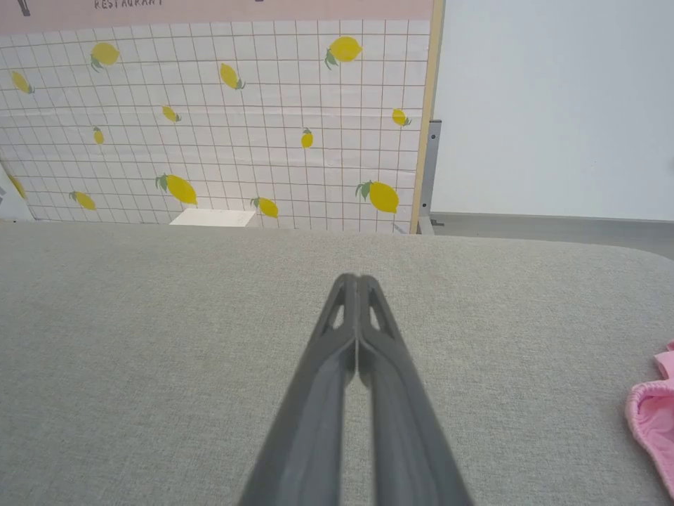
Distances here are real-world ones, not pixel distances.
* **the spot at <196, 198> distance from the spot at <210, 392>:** 0.81 meters.
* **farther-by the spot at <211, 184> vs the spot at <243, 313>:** 0.62 meters.
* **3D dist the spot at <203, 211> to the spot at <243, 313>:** 0.74 meters.
